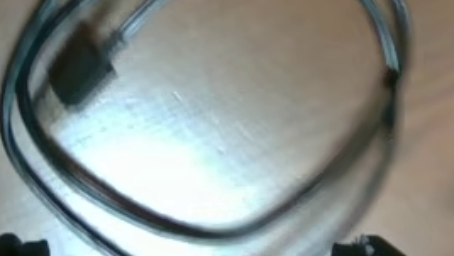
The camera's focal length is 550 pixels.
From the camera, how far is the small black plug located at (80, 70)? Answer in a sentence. The distance from the camera to the small black plug located at (80, 70) is 20.0 centimetres.
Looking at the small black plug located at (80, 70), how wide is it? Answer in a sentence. Width-wise, the small black plug located at (80, 70) comes in at 2.4 centimetres.
